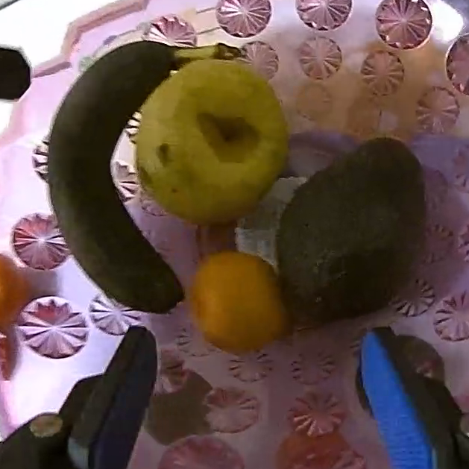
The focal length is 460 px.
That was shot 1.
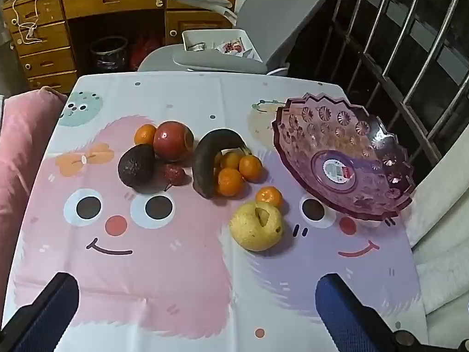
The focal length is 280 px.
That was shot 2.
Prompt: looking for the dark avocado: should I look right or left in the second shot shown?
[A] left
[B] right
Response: [A]

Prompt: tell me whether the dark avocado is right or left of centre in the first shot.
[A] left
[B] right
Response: [B]

